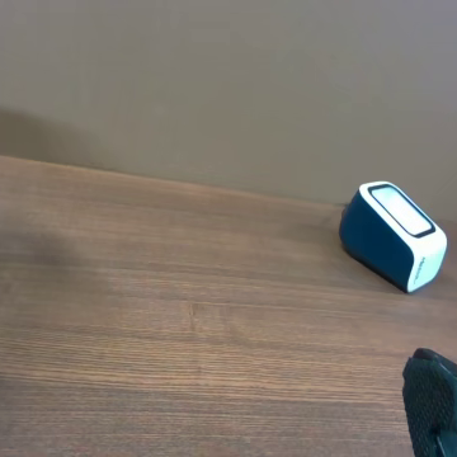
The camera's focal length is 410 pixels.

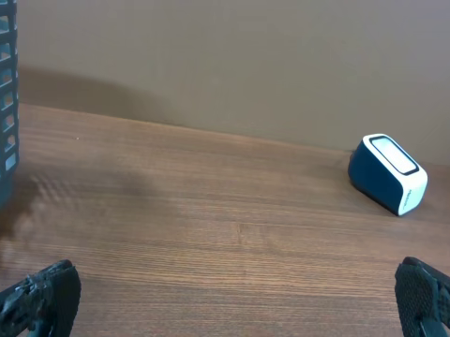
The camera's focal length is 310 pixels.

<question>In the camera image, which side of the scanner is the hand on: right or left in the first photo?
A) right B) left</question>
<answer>B</answer>
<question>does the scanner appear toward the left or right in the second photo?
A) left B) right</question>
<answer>B</answer>
